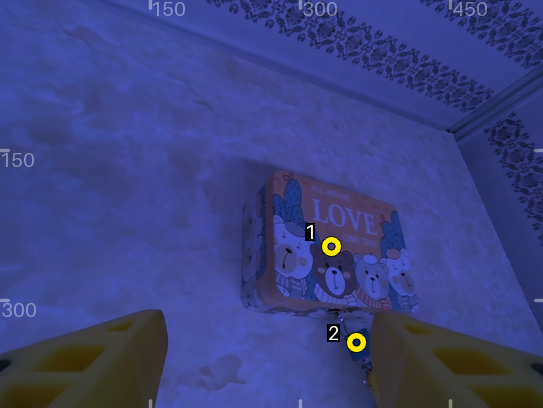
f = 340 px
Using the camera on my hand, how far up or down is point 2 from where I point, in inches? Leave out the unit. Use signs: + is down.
7.5
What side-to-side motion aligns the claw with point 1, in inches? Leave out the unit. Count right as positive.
2.4
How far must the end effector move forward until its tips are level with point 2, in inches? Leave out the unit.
6.5
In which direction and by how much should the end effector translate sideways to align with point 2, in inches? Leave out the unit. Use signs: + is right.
3.4
